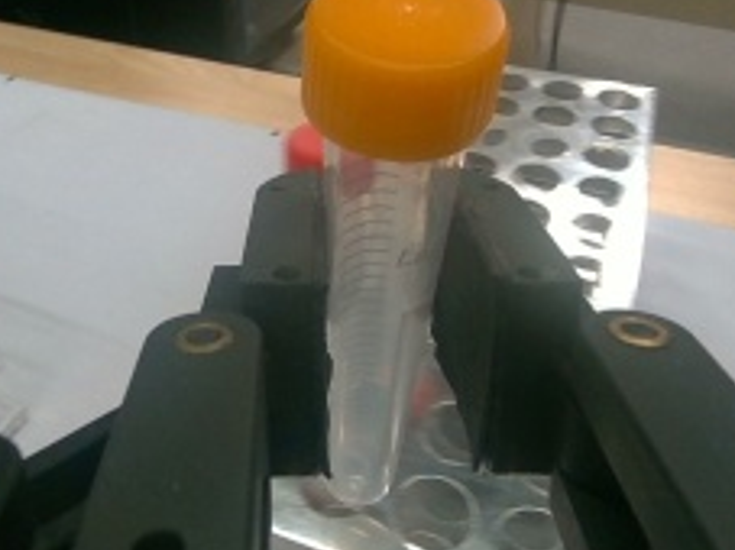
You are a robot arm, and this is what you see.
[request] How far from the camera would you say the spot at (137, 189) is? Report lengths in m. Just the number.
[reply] 0.373
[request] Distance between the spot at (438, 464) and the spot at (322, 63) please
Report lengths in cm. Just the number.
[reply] 13.2
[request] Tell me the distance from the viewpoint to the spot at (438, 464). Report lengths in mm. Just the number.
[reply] 175
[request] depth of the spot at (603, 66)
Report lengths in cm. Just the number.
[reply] 197.5
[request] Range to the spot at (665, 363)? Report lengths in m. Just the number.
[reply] 0.070
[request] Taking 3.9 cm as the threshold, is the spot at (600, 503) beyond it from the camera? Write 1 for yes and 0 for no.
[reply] 1
